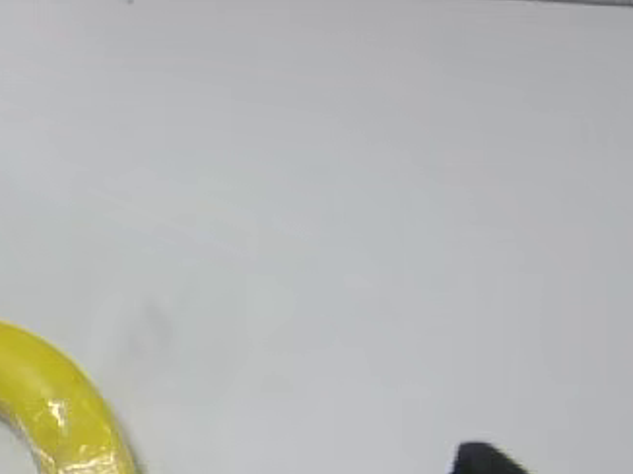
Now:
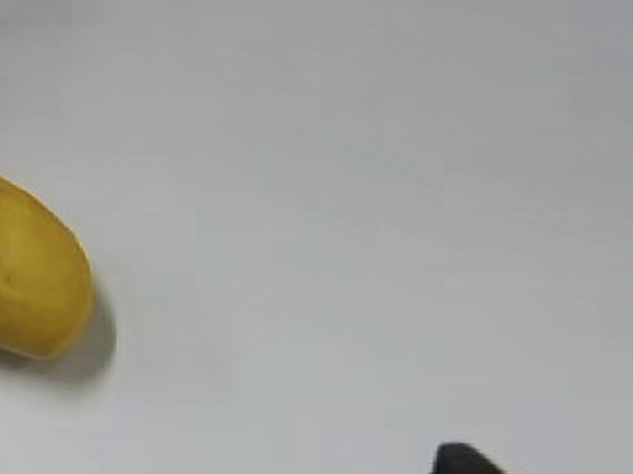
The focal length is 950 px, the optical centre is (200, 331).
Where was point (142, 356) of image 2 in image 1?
out of view
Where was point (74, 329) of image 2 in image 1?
out of view
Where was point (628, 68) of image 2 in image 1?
out of view
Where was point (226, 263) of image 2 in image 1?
out of view
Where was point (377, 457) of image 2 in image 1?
out of view
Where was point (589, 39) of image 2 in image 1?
out of view
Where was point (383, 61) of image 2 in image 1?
out of view
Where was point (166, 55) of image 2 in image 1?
out of view
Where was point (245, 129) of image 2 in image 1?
out of view
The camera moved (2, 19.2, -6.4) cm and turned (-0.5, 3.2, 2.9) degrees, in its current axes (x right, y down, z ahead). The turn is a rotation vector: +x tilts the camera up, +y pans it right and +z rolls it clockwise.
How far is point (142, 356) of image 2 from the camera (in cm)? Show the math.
In image 1: out of view, so can't triangulate
Depth ≈ 34.8 cm
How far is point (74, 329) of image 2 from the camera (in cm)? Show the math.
In image 1: out of view, so can't triangulate
Depth ≈ 32.2 cm
